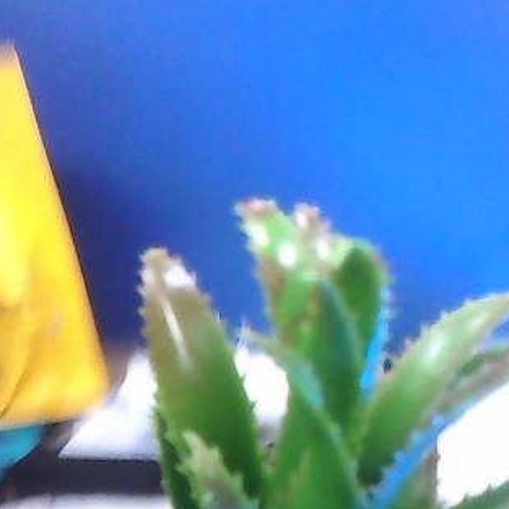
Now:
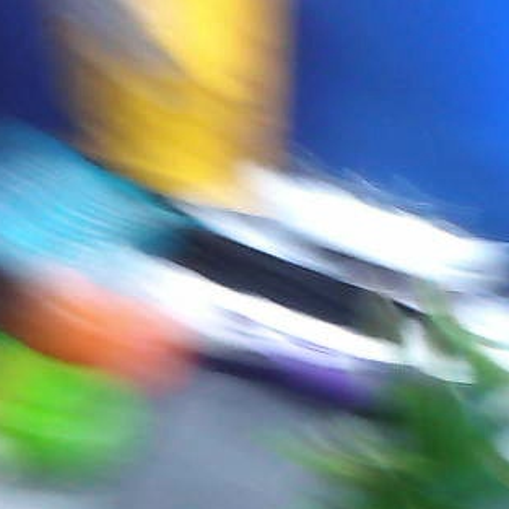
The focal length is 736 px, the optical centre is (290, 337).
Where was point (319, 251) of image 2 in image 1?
hidden
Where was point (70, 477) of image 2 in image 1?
out of view
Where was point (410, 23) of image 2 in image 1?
[218, 167]
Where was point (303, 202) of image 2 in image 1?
hidden
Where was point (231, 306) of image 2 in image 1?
out of view
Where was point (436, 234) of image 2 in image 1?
hidden
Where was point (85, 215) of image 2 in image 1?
out of view
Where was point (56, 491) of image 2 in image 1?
out of view
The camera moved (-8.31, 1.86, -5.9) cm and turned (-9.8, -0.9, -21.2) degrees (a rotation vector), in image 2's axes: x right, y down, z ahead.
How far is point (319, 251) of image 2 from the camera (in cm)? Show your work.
Match in image 1: hidden, so can't triangulate
Depth by eye ≈ 62.0 cm
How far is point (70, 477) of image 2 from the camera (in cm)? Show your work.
Match in image 1: out of view, so can't triangulate
Depth by eye ≈ 43.6 cm
